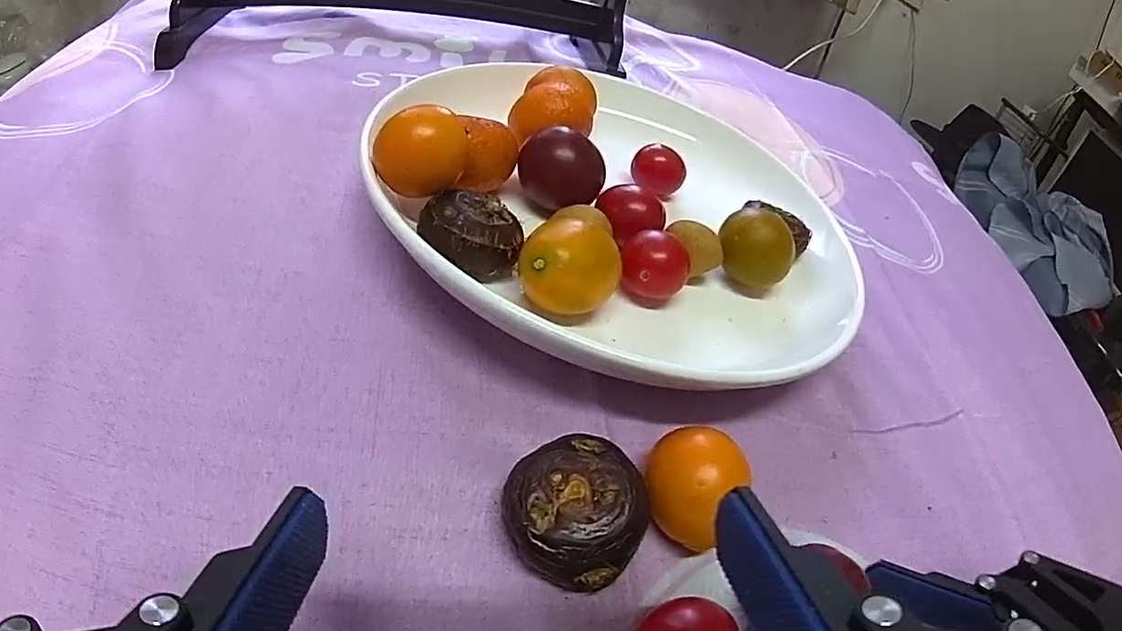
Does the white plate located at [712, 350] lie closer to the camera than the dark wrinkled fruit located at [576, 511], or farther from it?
farther
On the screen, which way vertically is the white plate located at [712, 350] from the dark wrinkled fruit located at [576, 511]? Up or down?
up
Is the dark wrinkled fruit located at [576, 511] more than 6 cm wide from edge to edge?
no
